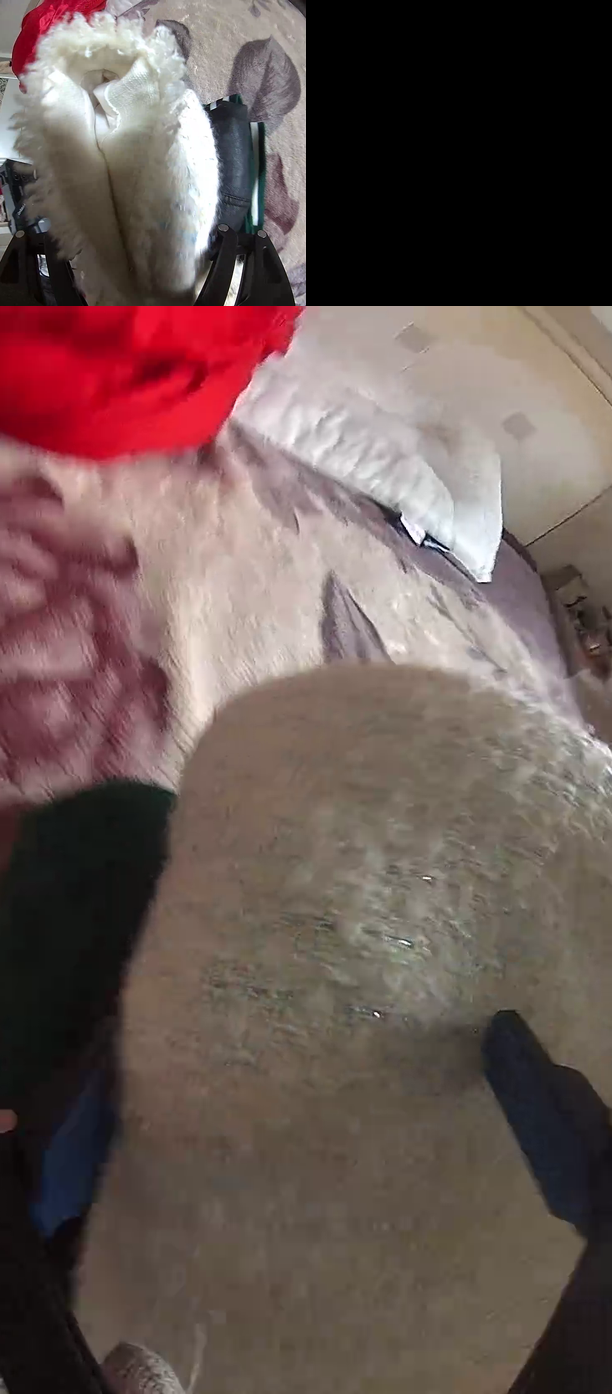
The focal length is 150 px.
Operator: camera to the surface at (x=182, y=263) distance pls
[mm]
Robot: 58 mm or so.
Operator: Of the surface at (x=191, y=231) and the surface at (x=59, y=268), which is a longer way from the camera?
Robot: The surface at (x=191, y=231), it's more distant.
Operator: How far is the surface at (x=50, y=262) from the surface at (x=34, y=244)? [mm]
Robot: About 22 mm.
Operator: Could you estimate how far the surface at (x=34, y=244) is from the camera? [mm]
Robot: Maybe 50 mm.
